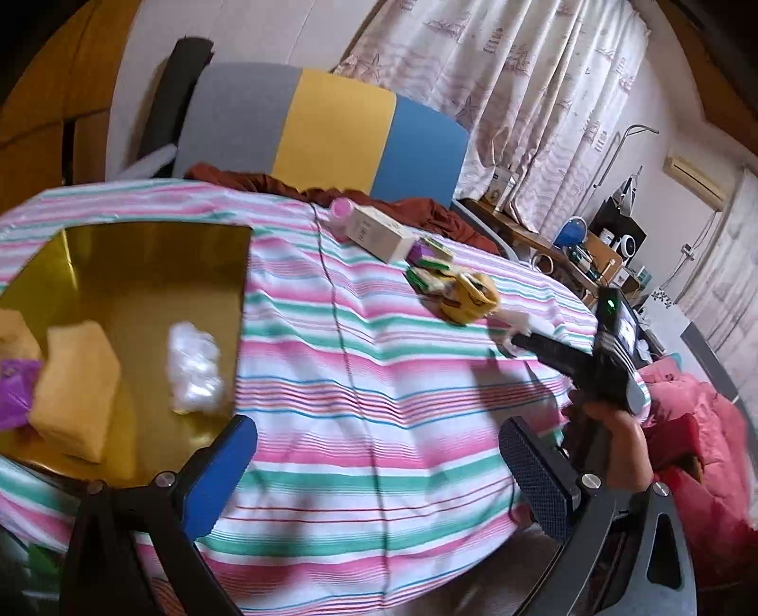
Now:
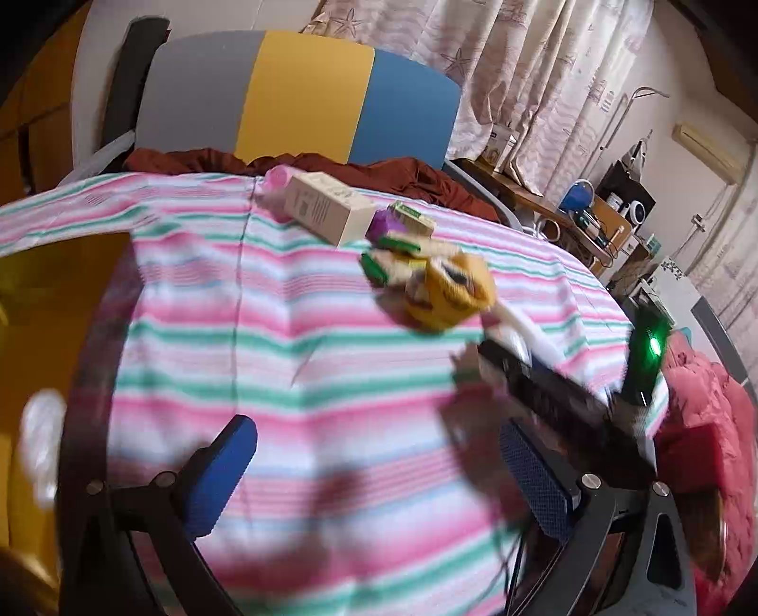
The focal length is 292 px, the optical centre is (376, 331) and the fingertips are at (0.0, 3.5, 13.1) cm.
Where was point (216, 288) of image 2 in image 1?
[312, 279]
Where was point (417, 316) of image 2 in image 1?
[448, 313]
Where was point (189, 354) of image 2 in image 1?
[300, 319]
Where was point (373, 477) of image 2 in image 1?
[433, 401]
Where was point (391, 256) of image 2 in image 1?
[427, 272]
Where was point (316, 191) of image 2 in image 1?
[374, 221]
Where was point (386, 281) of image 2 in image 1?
[426, 289]
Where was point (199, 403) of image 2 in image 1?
[319, 348]
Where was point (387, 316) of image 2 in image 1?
[429, 311]
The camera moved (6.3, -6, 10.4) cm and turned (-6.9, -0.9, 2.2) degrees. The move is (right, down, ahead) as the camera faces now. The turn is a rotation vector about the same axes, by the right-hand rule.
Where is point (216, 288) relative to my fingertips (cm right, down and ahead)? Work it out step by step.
Match in image 1: (312, 279)
Lens distortion: too large to triangulate
Estimated depth ≈ 21.3 cm
Right of the camera ≈ -13.2 cm
Down from the camera ≈ -3.5 cm
Offset = (right, down, depth) - fingertips = (-13.2, -3.5, 21.3) - (0.0, 3.5, 13.1) = (-13.2, -7.0, 8.2) cm
Between the fingers? no
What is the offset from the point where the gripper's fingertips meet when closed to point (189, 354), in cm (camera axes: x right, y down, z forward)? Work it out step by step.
Match in image 1: (300, 319)
Lens distortion: too large to triangulate
Estimated depth ≈ 17.4 cm
Right of the camera ≈ -13.2 cm
Down from the camera ≈ 1.6 cm
Offset = (right, down, depth) - fingertips = (-13.2, 1.6, 17.4) - (0.0, 3.5, 13.1) = (-13.2, -1.9, 4.3) cm
Between the fingers? no
